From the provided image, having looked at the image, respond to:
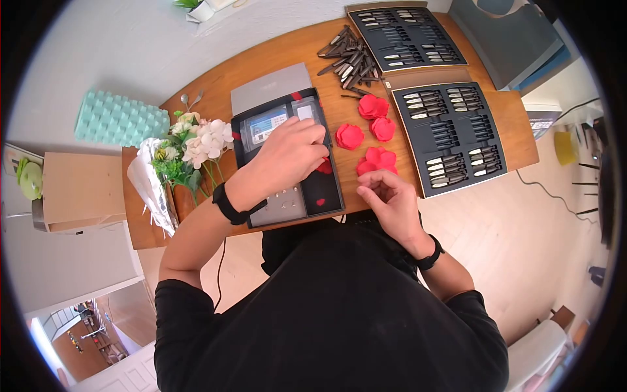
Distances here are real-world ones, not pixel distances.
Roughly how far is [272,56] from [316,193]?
0.371 meters

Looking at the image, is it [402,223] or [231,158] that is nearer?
[402,223]

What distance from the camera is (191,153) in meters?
0.364

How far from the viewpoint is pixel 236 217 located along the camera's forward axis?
0.299m

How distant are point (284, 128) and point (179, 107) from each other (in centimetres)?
43.7

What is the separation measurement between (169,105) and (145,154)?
0.661ft

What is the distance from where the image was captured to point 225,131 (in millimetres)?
393

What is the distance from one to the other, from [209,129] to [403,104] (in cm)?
40.5

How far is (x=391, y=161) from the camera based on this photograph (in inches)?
14.25

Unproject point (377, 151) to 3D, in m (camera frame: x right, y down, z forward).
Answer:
(0.132, -0.090, 0.367)

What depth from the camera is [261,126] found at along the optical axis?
1.375ft

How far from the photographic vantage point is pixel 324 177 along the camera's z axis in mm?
406

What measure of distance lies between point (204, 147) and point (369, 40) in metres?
0.432

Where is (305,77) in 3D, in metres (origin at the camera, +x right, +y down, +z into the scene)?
(-0.008, -0.249, 0.363)

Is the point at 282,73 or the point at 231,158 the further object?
the point at 231,158

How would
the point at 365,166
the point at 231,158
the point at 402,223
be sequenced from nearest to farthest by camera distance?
the point at 402,223 → the point at 365,166 → the point at 231,158

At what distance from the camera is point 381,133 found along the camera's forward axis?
1.144ft

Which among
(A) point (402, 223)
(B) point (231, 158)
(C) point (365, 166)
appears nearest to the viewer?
(A) point (402, 223)

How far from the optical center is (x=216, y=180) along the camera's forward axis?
45.6 centimetres

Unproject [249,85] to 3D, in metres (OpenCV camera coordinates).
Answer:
(-0.137, -0.257, 0.396)

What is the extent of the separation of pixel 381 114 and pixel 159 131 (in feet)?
1.963

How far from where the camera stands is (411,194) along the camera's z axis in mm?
283
